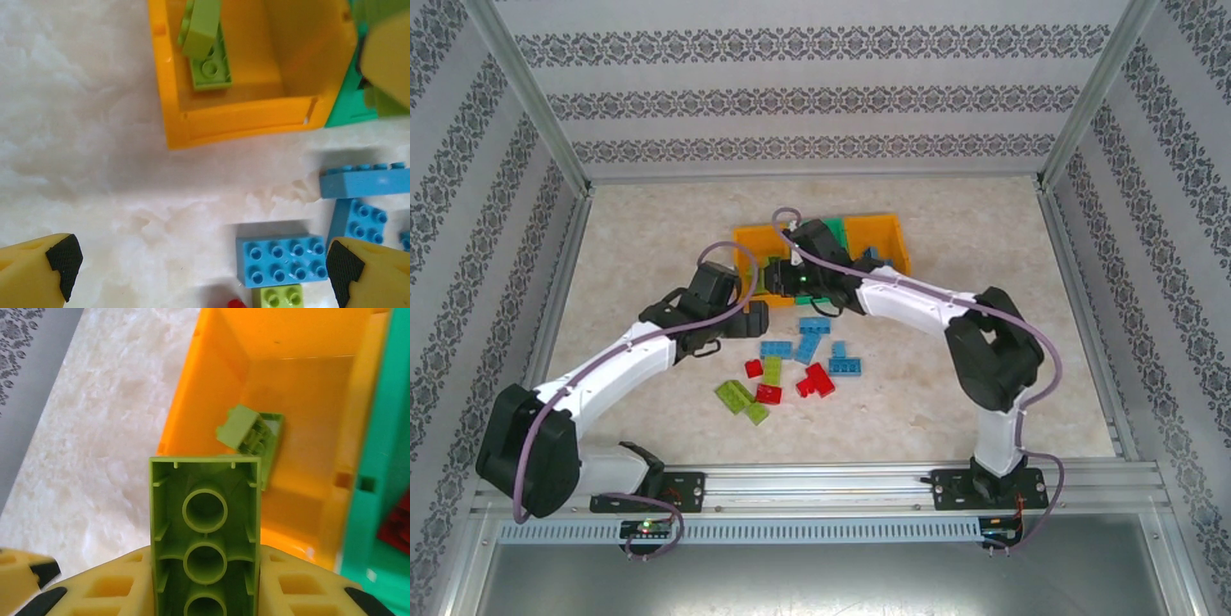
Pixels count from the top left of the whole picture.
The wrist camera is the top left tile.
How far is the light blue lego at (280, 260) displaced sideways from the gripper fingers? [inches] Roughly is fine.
2 in right.

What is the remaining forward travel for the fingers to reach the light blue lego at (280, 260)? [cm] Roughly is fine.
Roughly 6 cm.

